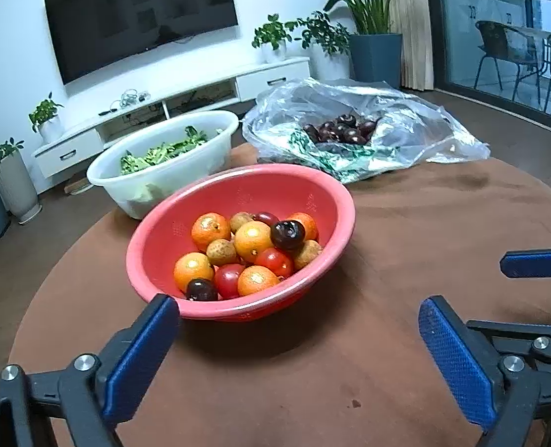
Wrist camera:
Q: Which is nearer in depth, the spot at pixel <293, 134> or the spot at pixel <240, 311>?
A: the spot at pixel <240, 311>
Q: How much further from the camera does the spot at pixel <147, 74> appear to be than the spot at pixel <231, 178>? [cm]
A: 167.9 centimeters
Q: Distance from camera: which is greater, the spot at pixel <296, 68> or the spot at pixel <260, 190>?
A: the spot at pixel <296, 68>
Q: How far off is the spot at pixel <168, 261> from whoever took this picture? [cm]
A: 26.9 centimeters
